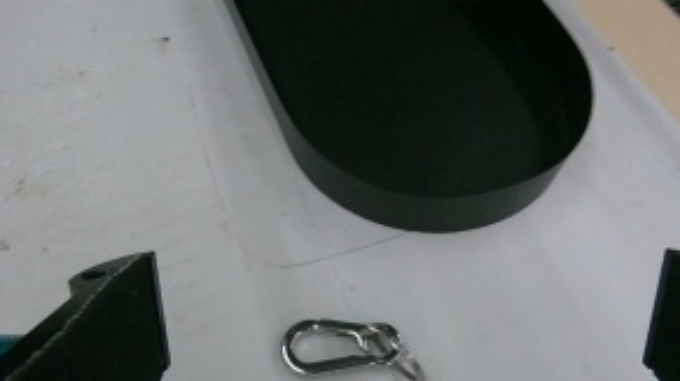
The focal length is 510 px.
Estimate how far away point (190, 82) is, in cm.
27.9
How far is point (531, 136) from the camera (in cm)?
26.5
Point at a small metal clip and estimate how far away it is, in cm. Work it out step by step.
Position in the image: (377, 337)
Endpoints: (284, 345), (409, 353)
Span in the image = √((409 - 284)² + (353 - 345)²) = 125 px
True span ≈ 5.2 cm
Distance = focal length × true span / span in the image = 510 × 5.2 / 125 = 21.2 cm
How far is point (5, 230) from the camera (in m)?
0.23
